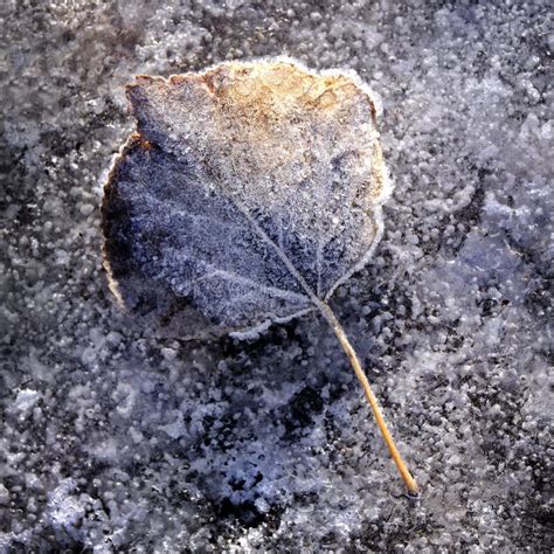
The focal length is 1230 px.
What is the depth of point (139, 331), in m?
0.224
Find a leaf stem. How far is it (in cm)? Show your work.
Pixel: (368, 396)
Edge pixels: (319, 300), (415, 492)
Span in the image = √((415 - 319)² + (492 - 300)²) = 215 px
True span ≈ 3.7 cm
Distance = focal length · true span / span in the image = 1230 · 3.7 / 215 = 21.2 cm
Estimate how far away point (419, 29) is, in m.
0.229
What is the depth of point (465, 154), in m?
0.227
